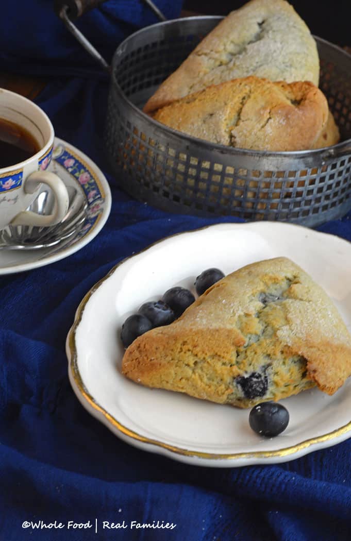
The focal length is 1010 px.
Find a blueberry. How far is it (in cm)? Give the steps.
Pixel: (269, 419)
Endpoints: (249, 420), (288, 418)
Size in the image = √((288 − 249)² + (420 − 418)²) = 39 px
True size ≈ 1.6 cm
Depth = focal length × true size / size in the image = 1010 × 1.6 / 39 = 41.4 cm
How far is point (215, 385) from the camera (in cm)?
41.9
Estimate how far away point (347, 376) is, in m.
0.427
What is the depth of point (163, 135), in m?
0.515
